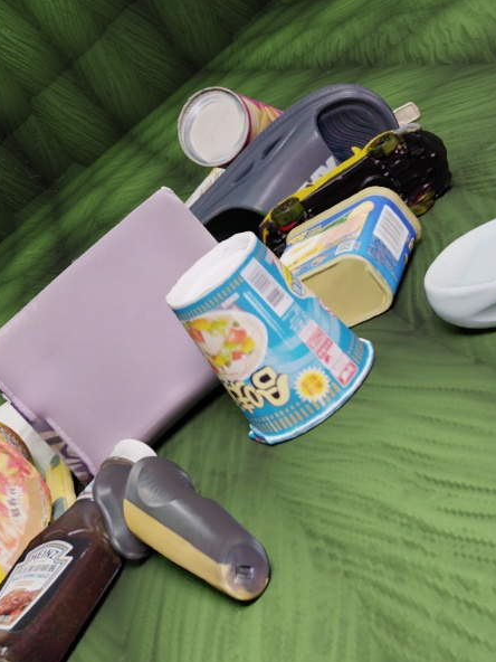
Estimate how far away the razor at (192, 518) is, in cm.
58.9
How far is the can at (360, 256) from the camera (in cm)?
72.8
